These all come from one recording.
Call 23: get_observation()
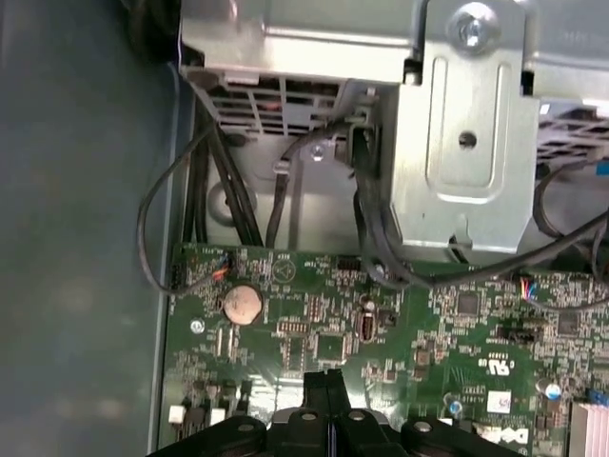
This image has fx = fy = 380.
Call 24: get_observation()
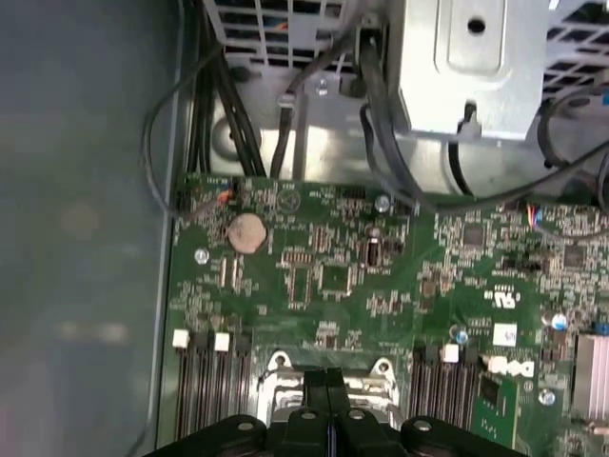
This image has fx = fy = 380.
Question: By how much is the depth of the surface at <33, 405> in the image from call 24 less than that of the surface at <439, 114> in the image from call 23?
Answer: 2.1 cm

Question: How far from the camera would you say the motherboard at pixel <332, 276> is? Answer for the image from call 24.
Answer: 20.4 cm

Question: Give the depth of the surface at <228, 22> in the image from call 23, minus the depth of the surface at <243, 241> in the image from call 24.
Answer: -7.4 cm

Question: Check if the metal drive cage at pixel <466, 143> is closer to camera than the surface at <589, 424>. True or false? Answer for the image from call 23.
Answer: true

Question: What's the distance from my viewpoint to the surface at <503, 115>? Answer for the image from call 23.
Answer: 12.4 cm

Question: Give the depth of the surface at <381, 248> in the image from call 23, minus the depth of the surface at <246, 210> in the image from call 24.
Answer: -5.9 cm

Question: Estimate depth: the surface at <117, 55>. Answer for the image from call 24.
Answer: 13.3 cm

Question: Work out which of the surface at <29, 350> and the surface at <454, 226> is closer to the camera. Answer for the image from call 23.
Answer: the surface at <29, 350>

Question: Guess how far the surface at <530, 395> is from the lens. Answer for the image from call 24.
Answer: 20.7 cm

